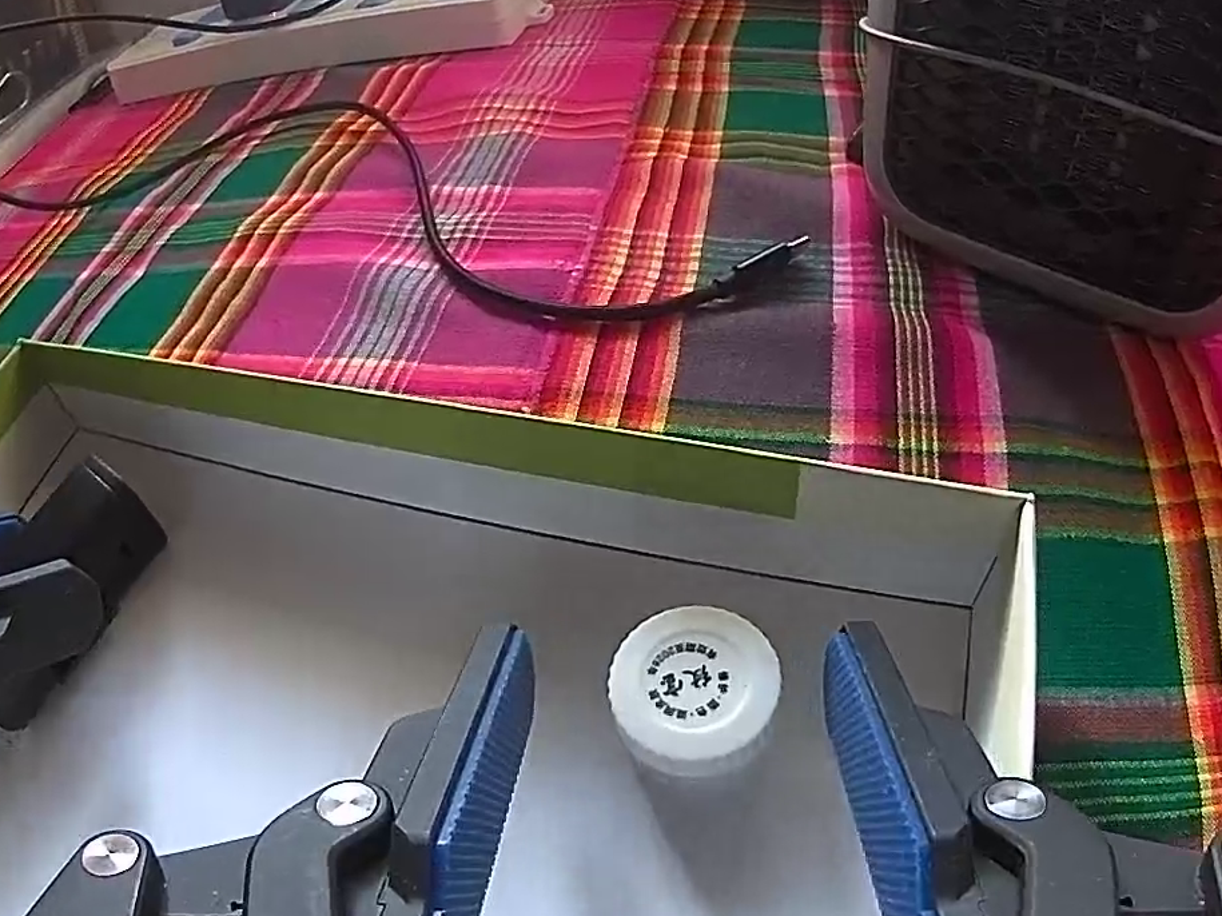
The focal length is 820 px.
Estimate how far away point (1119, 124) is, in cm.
15.4
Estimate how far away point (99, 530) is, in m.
0.146
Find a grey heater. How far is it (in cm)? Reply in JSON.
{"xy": [1111, 20], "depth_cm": 14.0}
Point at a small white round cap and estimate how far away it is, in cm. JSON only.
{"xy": [695, 677], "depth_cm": 12.2}
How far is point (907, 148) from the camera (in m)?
0.189
